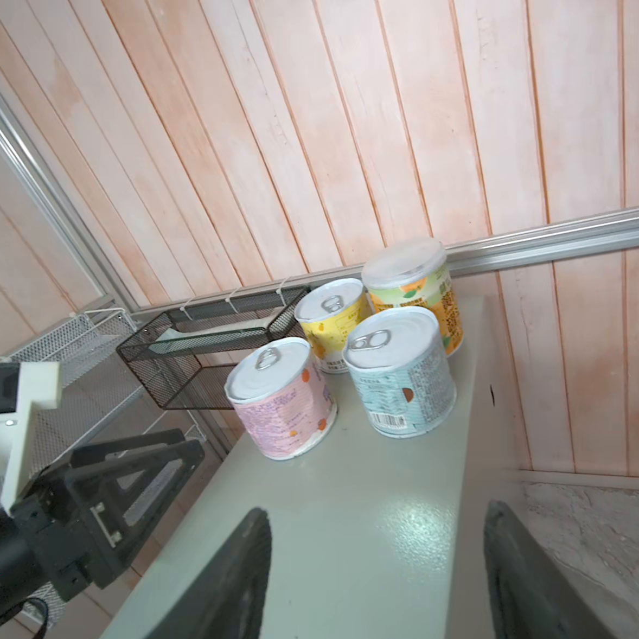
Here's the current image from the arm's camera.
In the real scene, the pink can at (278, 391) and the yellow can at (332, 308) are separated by four inches, point to point.
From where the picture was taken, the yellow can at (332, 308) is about fourteen inches away.
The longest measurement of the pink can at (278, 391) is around four inches.
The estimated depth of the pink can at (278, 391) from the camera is eleven inches.
